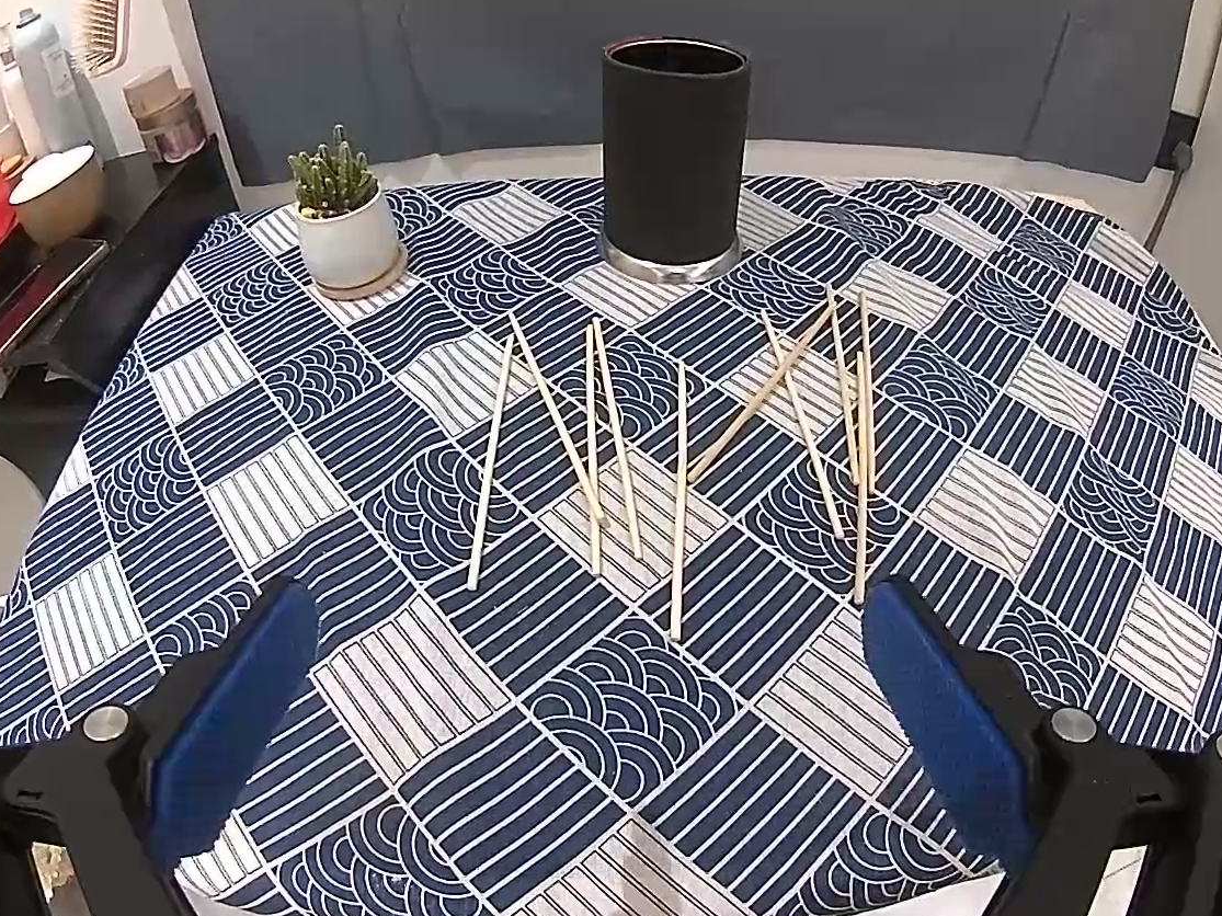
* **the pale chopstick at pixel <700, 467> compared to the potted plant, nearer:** pale chopstick
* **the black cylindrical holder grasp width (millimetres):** 101
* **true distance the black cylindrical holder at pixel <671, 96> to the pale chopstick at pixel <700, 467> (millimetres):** 238
